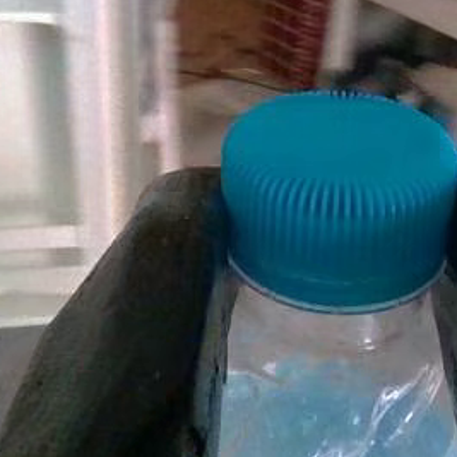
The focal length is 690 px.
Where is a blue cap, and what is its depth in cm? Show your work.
Location: (338, 180)
Endpoints: (222, 192), (451, 211)
Apparent size = sqrt((451 - 222)**2 + (211 - 192)**2) = 230 px
Actual size ~ 2.7 cm
Depth = focal length * actual size / apparent size = 690 * 2.7 / 230 = 8.1 cm
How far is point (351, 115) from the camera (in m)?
0.10
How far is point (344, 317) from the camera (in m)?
0.09
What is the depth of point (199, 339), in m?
0.06
